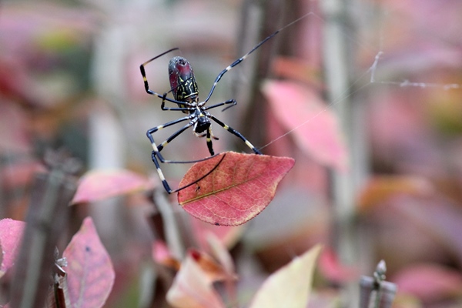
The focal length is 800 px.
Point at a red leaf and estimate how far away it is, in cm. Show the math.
Pixel: (232, 187)
Edges: (181, 204), (292, 165)
Span in pixels = √((292 - 181)² + (204 - 165)²) = 118 px
Real span ≈ 3.3 cm
Distance = focal length · real span / span in pixels = 800 · 3.3 / 118 = 22.4 cm
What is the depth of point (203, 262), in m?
0.28
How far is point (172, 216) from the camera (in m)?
0.30
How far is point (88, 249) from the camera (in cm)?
23.1
